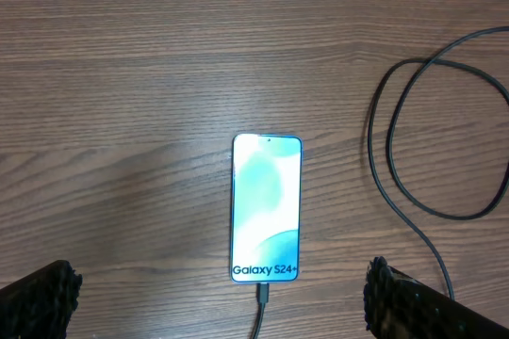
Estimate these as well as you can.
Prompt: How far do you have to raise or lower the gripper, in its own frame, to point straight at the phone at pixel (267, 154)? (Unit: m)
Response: down: 0.058

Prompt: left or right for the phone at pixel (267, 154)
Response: right

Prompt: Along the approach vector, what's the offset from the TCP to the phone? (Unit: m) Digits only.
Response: 0.232

